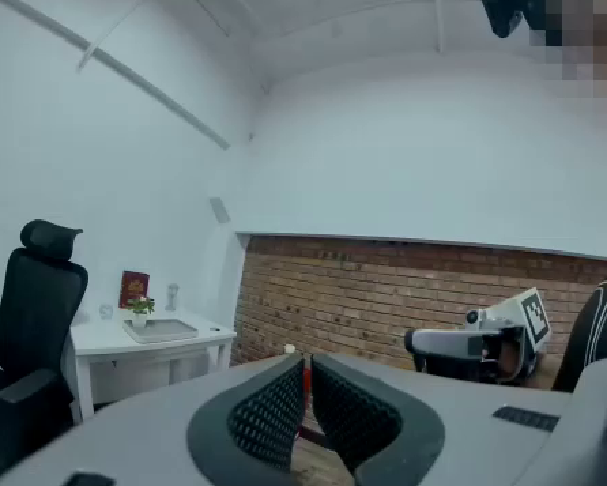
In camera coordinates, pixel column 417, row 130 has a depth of 1122 millimetres.
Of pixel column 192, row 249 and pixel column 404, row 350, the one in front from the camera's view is pixel column 404, row 350.
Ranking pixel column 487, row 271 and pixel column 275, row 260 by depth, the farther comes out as pixel column 275, row 260.
